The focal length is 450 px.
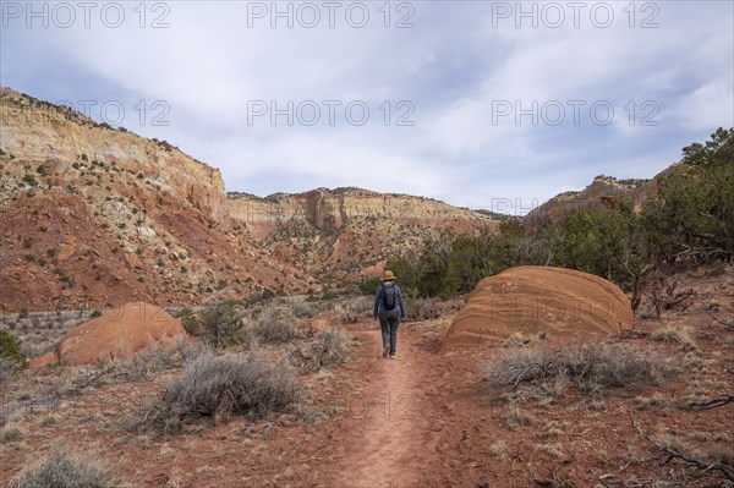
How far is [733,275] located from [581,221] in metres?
9.75

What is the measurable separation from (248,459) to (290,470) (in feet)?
2.05

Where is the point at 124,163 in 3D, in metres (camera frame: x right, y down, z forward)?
(-20.98, -6.98, 38.72)

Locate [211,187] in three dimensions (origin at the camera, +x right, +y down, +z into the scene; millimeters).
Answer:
(-16542, -5968, 47531)

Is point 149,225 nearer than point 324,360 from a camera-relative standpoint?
No

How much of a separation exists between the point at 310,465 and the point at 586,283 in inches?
290

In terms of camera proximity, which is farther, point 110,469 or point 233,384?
point 233,384

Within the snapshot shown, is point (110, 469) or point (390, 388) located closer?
point (110, 469)

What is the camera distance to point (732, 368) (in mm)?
5258

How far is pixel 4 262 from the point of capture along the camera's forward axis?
25891 millimetres

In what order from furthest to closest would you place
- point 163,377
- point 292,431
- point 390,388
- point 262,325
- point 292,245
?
point 292,245 > point 262,325 > point 163,377 > point 390,388 > point 292,431

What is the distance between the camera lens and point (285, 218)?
7806 cm

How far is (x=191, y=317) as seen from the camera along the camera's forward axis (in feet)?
48.9

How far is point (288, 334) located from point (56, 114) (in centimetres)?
3412

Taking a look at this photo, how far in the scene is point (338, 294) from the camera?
34094 millimetres

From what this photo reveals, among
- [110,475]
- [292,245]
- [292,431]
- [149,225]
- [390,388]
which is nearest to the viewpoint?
[110,475]

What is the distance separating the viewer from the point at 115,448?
5.11m

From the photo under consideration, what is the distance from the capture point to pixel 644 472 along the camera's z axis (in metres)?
3.49

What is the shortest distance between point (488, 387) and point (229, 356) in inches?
146

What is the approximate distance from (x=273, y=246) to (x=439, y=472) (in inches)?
2692

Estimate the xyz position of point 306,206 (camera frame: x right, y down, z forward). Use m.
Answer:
(-10.80, -6.76, 79.94)

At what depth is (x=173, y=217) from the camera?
129ft

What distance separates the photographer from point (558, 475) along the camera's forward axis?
3.66m
